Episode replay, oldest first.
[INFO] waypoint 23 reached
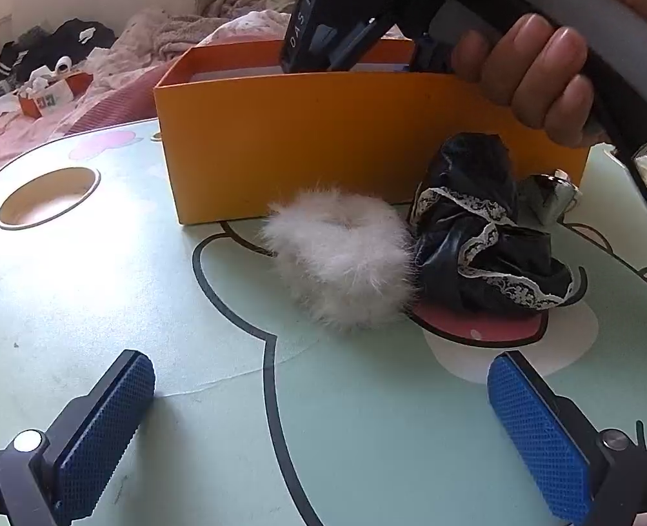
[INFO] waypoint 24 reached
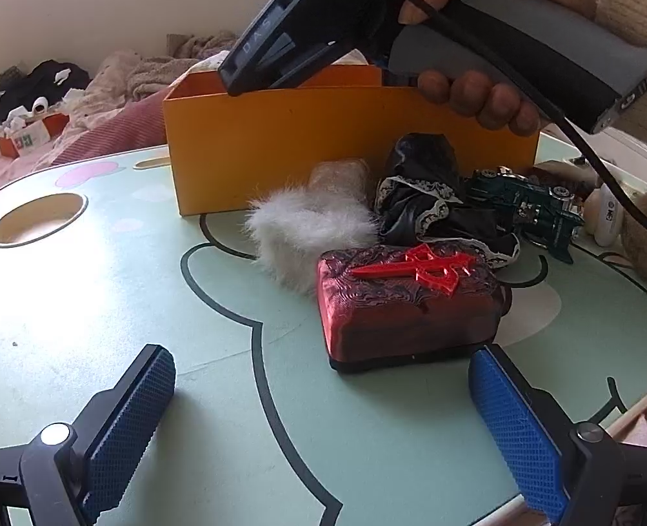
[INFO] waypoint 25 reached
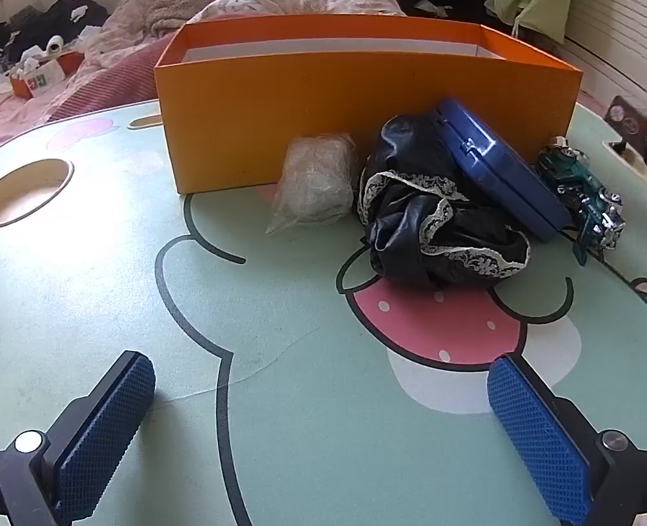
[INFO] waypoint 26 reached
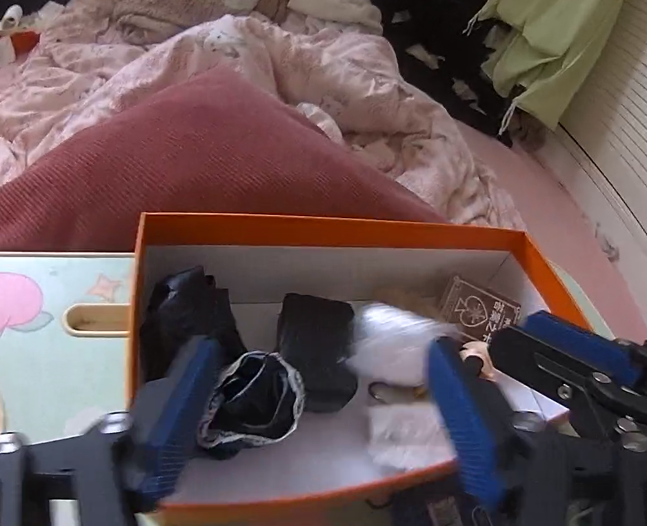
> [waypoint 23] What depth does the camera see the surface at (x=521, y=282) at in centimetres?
12.3 cm.
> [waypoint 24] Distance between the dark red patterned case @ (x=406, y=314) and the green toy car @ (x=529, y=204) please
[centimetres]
11.0 cm.
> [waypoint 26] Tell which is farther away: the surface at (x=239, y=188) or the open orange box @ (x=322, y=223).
The surface at (x=239, y=188).
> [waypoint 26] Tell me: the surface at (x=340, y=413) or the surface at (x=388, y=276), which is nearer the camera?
The surface at (x=340, y=413).
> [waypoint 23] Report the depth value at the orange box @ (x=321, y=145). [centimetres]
16.8 cm.
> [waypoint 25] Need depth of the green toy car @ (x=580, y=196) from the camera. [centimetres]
15.2 cm.
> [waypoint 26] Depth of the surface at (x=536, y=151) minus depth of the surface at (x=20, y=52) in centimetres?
28.0 cm.
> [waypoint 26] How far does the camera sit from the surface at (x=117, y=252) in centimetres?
21.6 cm.
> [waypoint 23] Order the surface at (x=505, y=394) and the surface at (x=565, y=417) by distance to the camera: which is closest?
The surface at (x=565, y=417).
